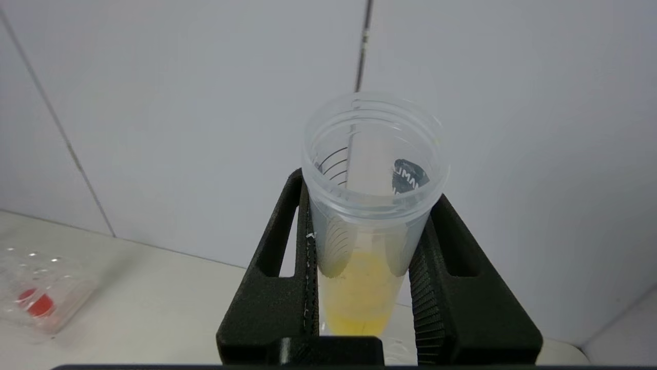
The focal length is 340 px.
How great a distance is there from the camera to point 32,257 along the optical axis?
54.7cm

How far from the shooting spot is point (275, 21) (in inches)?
12.01

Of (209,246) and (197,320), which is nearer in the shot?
(197,320)

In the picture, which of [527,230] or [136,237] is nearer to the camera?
[527,230]

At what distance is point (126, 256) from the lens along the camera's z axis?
0.577m

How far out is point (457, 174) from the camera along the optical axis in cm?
36.9

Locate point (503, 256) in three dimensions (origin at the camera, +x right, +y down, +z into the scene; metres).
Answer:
(0.222, 0.086, 0.429)

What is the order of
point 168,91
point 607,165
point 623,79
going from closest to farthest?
point 623,79, point 607,165, point 168,91

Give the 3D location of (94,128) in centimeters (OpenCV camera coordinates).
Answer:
(-31.5, -8.1, 44.0)

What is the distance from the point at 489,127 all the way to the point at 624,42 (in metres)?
0.115

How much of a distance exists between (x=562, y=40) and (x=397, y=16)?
0.444 ft

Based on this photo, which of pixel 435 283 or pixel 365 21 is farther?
pixel 365 21

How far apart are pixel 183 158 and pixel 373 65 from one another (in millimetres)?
280

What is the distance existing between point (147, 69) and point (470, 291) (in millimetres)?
403

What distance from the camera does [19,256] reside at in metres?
0.546

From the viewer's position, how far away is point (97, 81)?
38.7 cm

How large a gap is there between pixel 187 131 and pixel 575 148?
42.7cm

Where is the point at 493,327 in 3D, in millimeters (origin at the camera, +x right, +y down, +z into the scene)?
(33, 28, 68)

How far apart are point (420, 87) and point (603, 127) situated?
0.172 meters

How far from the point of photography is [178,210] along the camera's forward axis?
51.6 cm

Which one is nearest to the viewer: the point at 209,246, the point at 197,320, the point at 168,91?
the point at 168,91

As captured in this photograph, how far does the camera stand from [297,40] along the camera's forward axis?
0.312 meters

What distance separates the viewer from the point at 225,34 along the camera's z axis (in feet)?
1.058
